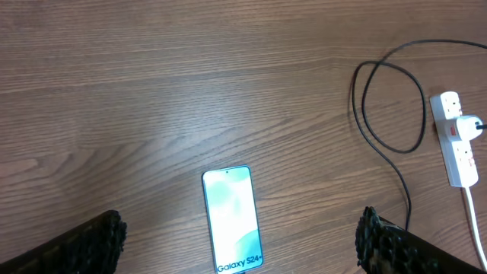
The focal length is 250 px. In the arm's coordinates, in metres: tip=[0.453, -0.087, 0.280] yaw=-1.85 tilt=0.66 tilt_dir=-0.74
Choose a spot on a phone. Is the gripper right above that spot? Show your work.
Phone: pixel (227, 183)
Going straight down, the gripper lands at: (180, 182)
Offset right in the picture: about 0.069 m
Offset up in the picture: about -0.001 m
Picture right, in the arm's axes = (cos(yaw), sin(yaw)) = (cos(-1.85), sin(-1.85)) = (-0.276, -0.961)
Picture up, in the arm's axes = (-sin(yaw), cos(yaw)) = (0.961, -0.276)
Move = offset right * picture right + offset up * picture up = 0.069 * (-0.276, -0.961) + (-0.001) * (0.961, -0.276) = (-0.020, -0.066) m
Target = tip + move = (0.453, -0.087) + (-0.020, -0.066) = (0.433, -0.153) m
Distance to move = sqrt((-0.020)^2 + (-0.066)^2) = 0.069 m
Lined up (within 0.02 m)? 0.069 >= 0.02, so no
